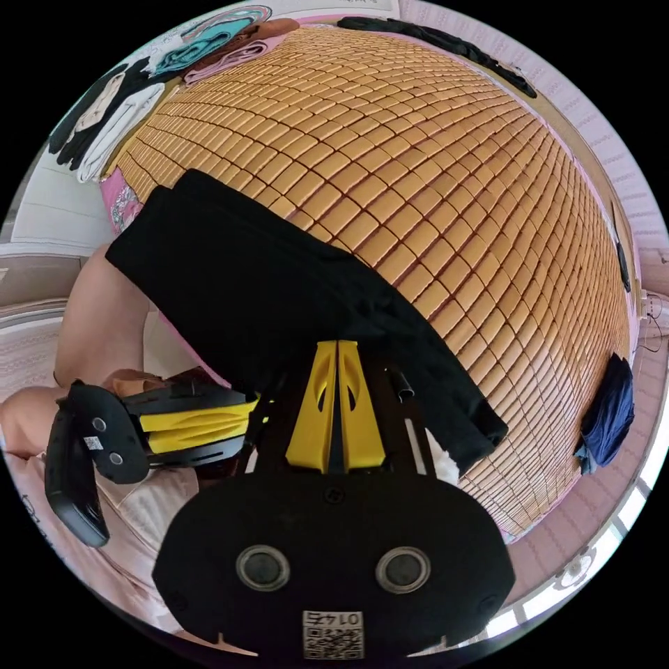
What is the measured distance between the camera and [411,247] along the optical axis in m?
0.170

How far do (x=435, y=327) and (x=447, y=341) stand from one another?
0.79 inches

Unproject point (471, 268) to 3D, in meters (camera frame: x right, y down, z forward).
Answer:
(0.144, -0.076, 0.170)

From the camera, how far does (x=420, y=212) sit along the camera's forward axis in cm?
16.5

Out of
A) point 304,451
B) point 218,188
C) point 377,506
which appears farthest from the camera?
point 218,188

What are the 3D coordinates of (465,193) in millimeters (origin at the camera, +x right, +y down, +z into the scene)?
(153, -172, 159)

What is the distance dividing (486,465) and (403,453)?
0.286 m

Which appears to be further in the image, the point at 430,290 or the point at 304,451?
the point at 430,290

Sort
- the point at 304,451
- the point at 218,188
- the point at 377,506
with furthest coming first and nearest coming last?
the point at 218,188 → the point at 304,451 → the point at 377,506

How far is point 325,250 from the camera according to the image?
0.165 m

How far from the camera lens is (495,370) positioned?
18.0 centimetres

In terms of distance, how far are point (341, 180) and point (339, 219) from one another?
0.156 ft

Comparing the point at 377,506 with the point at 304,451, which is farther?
the point at 304,451

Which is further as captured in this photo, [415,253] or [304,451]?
[415,253]

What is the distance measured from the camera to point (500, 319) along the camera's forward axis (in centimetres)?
17.4

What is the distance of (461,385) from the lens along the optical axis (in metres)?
0.172

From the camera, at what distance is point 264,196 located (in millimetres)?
164

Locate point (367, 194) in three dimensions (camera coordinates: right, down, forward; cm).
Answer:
(3.2, -14.7, 16.3)

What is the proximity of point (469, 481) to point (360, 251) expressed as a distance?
34.6cm

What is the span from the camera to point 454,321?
0.579 feet

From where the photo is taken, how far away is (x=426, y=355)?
17.2 centimetres

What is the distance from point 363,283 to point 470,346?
0.431 ft
